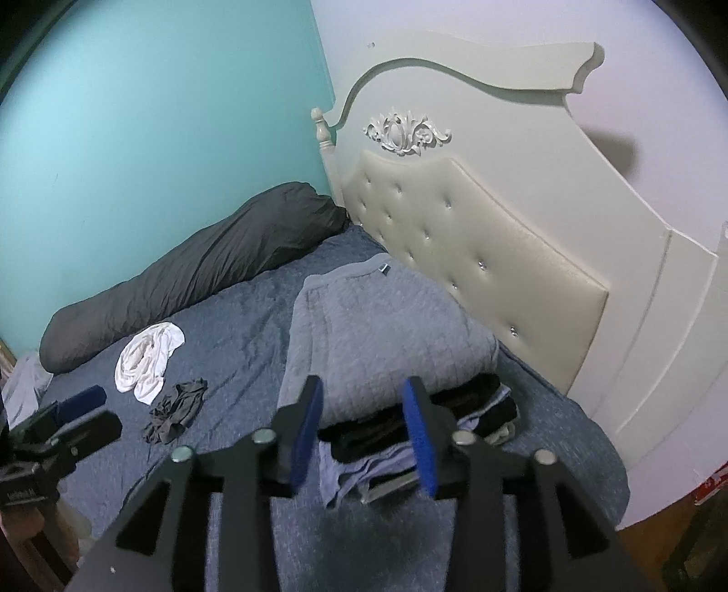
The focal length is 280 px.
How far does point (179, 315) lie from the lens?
963mm

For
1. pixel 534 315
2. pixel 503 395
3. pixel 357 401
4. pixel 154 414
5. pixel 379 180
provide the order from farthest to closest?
pixel 379 180
pixel 154 414
pixel 534 315
pixel 503 395
pixel 357 401

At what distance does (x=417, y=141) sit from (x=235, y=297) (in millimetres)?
809

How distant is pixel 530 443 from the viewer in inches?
13.17

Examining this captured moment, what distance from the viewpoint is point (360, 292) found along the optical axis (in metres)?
0.357

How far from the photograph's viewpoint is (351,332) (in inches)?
11.55

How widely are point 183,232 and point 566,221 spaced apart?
1.417 m

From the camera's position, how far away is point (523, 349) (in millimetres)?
463

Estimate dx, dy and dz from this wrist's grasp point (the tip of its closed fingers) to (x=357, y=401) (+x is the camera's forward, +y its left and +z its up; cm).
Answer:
(11.0, 0.5, -4.3)

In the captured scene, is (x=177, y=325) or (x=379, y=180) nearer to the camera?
(x=379, y=180)

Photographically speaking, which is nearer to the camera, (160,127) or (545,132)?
(545,132)

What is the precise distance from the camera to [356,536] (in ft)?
1.019

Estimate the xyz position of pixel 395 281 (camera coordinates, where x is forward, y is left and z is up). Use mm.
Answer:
(358, -43, 39)

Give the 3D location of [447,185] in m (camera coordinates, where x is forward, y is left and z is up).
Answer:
(0.492, -0.168, 0.249)

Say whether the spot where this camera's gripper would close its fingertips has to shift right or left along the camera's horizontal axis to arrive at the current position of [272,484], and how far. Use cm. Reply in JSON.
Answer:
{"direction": "left", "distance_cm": 2.7}

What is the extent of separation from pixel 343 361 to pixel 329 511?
0.282m

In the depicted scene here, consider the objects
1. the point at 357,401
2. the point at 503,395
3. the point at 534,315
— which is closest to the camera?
the point at 357,401

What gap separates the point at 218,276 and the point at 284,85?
0.930m

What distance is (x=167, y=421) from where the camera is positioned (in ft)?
1.739

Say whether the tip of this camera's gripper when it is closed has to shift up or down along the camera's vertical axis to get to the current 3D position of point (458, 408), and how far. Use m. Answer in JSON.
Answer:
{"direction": "down", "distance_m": 0.065}

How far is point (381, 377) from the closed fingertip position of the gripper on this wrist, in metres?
0.115

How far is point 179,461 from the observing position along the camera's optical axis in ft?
0.203

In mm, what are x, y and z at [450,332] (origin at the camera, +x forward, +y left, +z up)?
(261, -86, -20)

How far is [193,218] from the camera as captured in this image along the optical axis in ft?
3.602

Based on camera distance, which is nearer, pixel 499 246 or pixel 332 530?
pixel 332 530

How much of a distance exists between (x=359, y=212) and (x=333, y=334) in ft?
2.795

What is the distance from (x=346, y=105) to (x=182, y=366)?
96.9cm
